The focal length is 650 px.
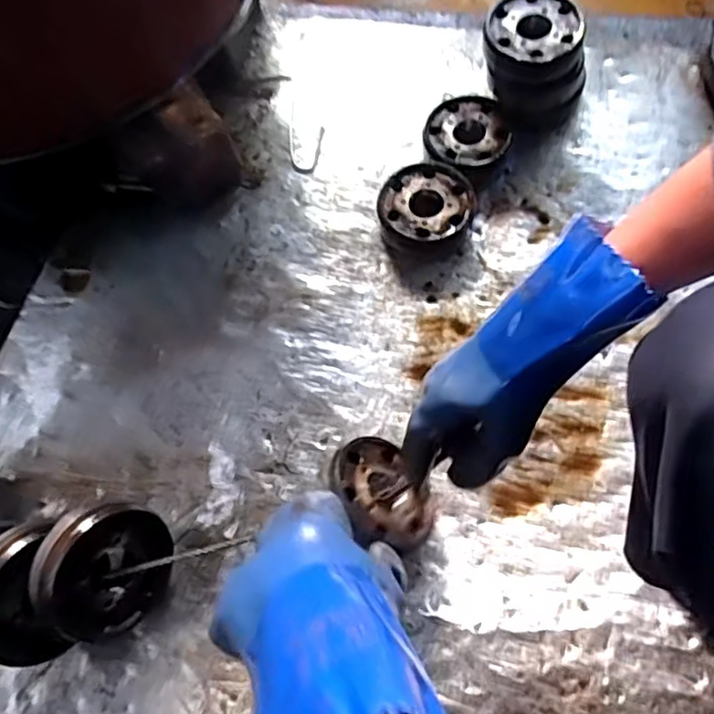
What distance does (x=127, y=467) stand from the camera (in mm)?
731

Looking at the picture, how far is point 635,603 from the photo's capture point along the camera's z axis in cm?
61.9

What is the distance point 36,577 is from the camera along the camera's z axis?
597 millimetres

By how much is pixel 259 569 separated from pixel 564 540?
1.333 feet

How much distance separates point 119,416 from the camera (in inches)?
29.25

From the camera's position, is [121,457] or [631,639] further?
[121,457]

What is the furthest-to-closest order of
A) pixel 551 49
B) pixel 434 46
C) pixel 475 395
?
pixel 434 46 → pixel 551 49 → pixel 475 395

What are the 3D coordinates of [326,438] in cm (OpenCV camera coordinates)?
(-3.0, 8.8, 72.0)

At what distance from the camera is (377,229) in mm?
808

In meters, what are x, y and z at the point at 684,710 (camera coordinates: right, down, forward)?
(0.295, 0.314, 0.574)

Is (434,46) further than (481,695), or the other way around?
(434,46)

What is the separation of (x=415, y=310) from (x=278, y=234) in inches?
7.79

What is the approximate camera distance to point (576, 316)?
398mm

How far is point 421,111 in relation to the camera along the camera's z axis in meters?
0.863

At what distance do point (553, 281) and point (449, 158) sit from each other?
42.8 centimetres

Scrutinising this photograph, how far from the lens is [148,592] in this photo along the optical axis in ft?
2.146

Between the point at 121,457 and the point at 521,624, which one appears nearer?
the point at 521,624

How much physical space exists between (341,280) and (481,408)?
38.9 cm

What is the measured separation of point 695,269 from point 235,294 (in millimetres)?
535

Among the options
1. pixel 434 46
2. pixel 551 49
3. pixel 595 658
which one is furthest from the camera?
pixel 434 46

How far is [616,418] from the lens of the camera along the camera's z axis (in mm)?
699

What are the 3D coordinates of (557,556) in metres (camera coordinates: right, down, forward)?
(0.207, 0.202, 0.658)

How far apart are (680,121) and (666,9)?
0.257 metres
